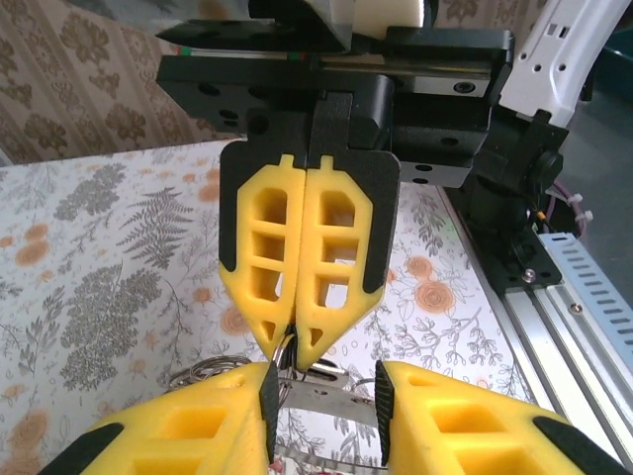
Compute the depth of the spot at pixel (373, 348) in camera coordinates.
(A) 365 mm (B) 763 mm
(A) 365 mm
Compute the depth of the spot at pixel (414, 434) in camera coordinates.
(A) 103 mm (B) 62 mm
(B) 62 mm
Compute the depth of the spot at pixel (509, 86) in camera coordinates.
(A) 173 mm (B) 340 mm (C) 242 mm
(B) 340 mm
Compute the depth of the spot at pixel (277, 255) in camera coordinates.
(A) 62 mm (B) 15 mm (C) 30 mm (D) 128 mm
(D) 128 mm
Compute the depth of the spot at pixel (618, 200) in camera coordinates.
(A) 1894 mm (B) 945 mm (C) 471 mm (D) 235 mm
(C) 471 mm
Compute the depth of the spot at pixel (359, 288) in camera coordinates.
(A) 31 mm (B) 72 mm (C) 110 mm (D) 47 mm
(C) 110 mm
